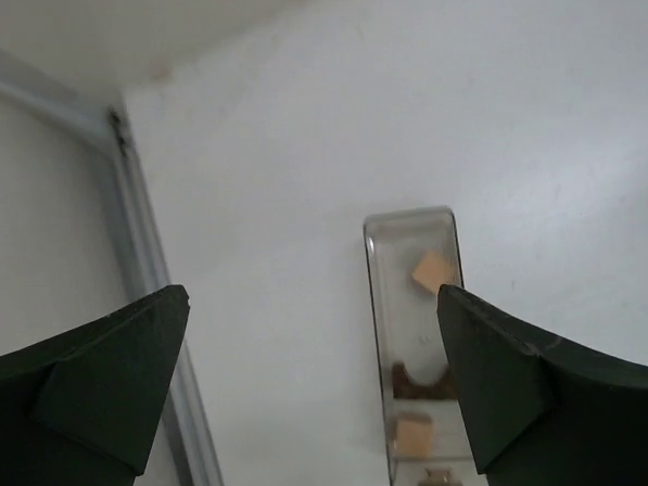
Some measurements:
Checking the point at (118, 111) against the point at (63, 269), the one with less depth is the point at (63, 269).
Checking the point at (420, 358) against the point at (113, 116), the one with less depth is the point at (420, 358).
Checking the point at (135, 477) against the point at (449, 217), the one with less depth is the point at (135, 477).
